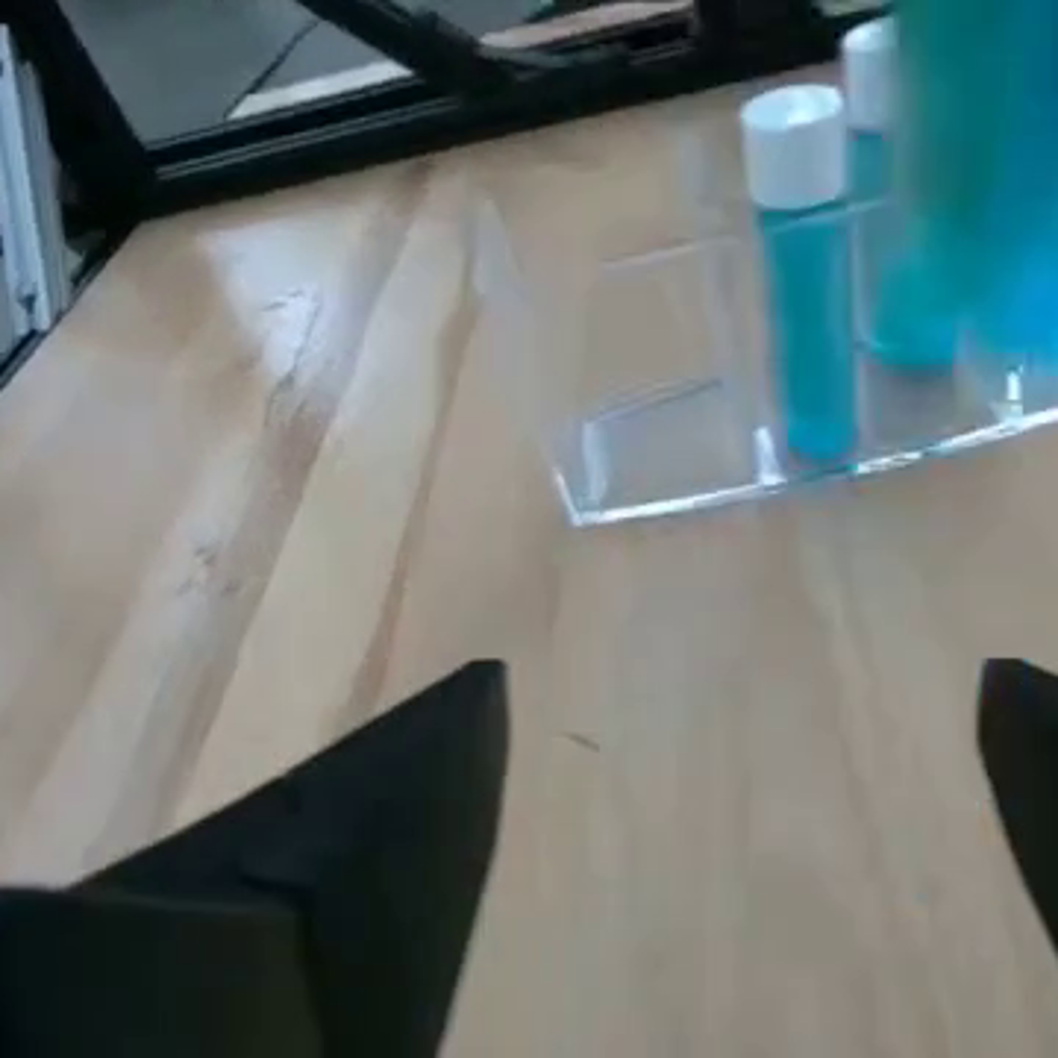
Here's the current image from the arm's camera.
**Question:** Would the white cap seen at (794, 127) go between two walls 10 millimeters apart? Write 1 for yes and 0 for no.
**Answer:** 0

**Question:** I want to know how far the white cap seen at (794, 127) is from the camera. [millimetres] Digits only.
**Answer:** 202

